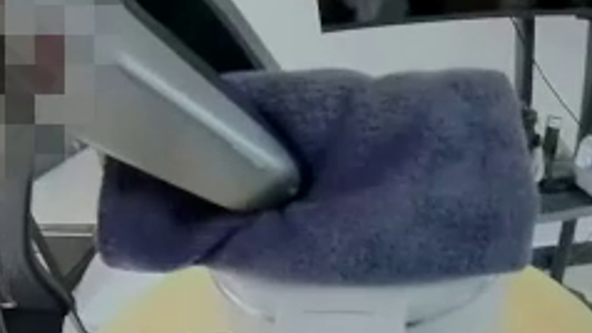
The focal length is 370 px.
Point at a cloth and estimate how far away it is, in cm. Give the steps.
Location: (416, 162)
Opposite edges: (317, 73), (317, 282)
Apparent span = 282 - 73 = 209 px
True span: about 6.5 cm
Distance from the camera = focal length * true span / apparent span = 370 * 6.5 / 209 = 11.5 cm
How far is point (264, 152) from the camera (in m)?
0.100
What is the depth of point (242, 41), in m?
0.145
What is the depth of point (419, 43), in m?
1.066
